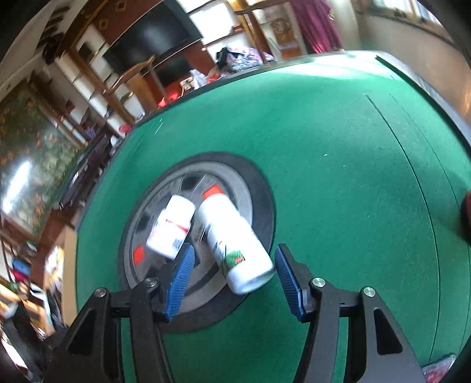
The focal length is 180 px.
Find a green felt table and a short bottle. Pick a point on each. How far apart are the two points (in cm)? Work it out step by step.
Green felt table: at (338, 176), depth ≈ 14.2 cm
Short bottle: at (172, 230), depth ≈ 15.7 cm
Difference across the image ≈ 15.7 cm
Depth difference = 15.7 - 14.2 = 1.5 cm
Distance = √(difference across the image² + depth difference²) = √(15.7² + 1.5²) = 15.8 cm
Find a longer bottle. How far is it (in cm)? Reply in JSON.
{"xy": [235, 244], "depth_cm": 11.0}
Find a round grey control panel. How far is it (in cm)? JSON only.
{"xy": [235, 176], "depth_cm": 19.7}
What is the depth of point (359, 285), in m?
0.091
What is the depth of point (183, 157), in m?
0.273
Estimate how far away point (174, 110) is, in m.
0.458
